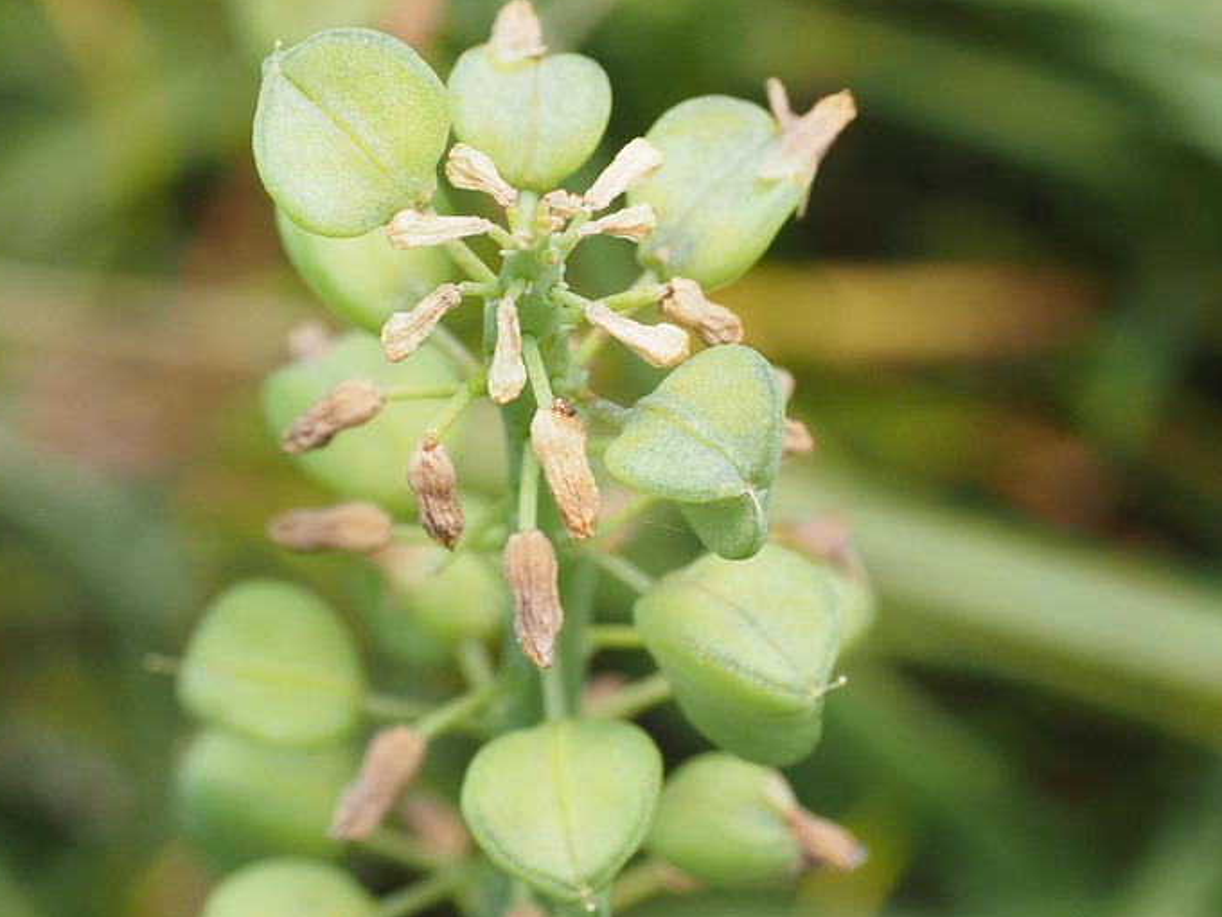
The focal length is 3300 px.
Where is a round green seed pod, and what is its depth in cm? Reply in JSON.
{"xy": [750, 648], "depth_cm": 16.6}
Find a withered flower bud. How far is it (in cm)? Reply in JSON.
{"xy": [534, 596], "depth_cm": 16.1}
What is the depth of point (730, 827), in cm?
18.0
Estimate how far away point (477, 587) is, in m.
0.188
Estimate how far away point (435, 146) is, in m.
0.161
